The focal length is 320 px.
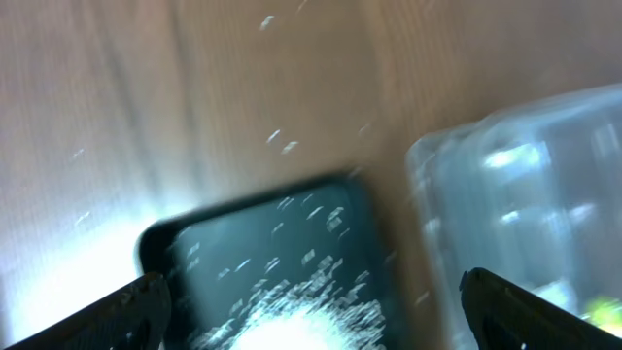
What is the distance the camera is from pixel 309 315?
287 millimetres

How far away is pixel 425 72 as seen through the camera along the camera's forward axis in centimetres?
31.8

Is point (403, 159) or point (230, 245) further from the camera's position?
point (403, 159)

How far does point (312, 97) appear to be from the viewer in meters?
0.306

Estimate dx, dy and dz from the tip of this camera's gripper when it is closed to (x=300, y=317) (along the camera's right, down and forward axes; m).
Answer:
(-0.010, 0.095, 0.191)

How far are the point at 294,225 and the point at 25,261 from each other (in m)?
0.237

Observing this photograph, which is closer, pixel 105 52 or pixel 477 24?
pixel 105 52

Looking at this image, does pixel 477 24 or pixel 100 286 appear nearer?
pixel 100 286

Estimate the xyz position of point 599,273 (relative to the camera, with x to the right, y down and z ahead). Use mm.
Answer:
(288, 99, 315)

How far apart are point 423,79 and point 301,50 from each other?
0.125 meters

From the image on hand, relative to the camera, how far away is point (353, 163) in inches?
11.96

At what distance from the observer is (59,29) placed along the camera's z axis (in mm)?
291

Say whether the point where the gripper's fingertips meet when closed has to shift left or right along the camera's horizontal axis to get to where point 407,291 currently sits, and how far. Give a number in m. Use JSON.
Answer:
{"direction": "right", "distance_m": 0.091}

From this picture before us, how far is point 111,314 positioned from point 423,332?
0.972 ft

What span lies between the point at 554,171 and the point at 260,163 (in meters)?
0.294

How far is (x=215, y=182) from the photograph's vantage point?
0.292 metres

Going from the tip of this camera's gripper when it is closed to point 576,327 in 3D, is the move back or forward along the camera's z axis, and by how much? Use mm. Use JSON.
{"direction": "back", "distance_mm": 38}

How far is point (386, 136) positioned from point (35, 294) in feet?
1.132

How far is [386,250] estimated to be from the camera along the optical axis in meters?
0.299

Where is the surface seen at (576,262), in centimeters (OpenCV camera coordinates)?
(26.4, 8.7, 31.3)

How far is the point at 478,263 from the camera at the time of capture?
0.302m

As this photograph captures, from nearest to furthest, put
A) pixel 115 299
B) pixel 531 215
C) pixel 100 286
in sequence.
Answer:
pixel 115 299 < pixel 100 286 < pixel 531 215

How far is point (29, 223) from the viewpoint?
27.5 cm

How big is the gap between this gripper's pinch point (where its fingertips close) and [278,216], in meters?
0.198

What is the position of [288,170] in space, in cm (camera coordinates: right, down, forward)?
(-2.3, -0.5, 29.8)

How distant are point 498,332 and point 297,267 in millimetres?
228

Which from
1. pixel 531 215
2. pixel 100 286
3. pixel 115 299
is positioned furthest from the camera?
pixel 531 215
